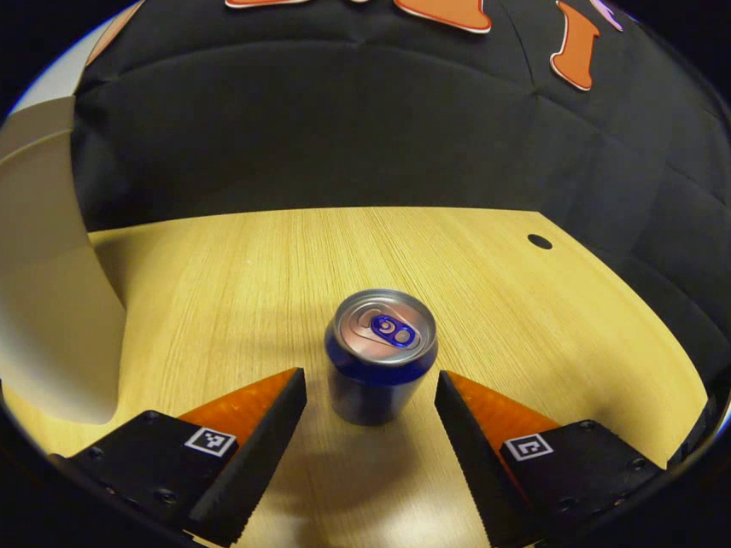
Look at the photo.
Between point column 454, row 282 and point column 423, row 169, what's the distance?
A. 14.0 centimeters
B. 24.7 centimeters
B
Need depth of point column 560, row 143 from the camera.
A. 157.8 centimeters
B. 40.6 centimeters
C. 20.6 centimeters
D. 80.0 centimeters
B
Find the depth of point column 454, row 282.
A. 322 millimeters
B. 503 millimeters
A
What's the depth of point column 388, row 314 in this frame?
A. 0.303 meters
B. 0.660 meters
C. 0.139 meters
C
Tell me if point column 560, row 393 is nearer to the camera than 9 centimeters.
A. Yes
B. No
B
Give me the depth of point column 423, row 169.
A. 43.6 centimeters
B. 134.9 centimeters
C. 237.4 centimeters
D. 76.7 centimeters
A
